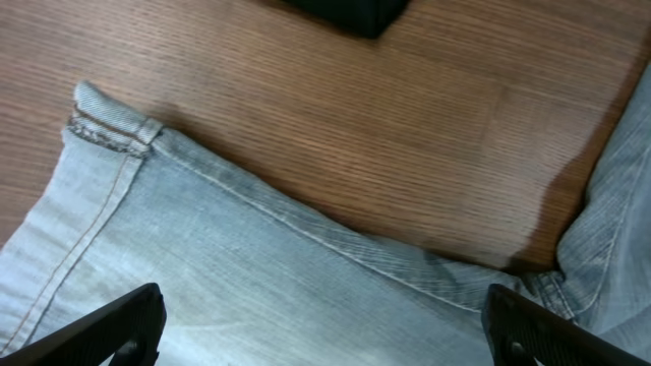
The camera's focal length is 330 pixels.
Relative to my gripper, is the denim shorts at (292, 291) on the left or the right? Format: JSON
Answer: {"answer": "left"}
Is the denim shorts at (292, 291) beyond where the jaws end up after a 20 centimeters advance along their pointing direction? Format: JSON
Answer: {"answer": false}
